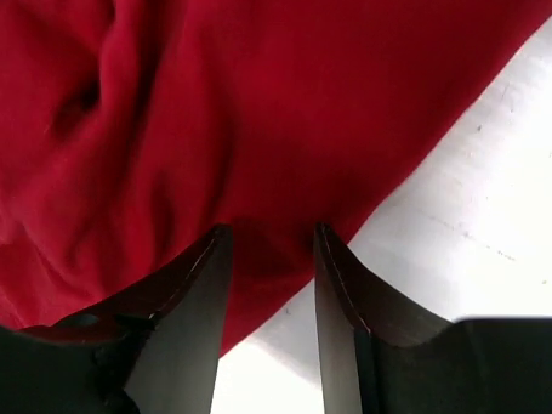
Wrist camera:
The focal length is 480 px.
- How far into the scene is pixel (170, 173), counting from the camera? Report lengths in cm. Write numbers in words.
- fifteen centimetres
- Can you tell me which is farther away, pixel (409, 125) or pixel (57, 413)?
- pixel (409, 125)
- If I'm looking through this camera, how far away is pixel (172, 393)? Report lengths in cm. Write numbers in words.
- eight centimetres
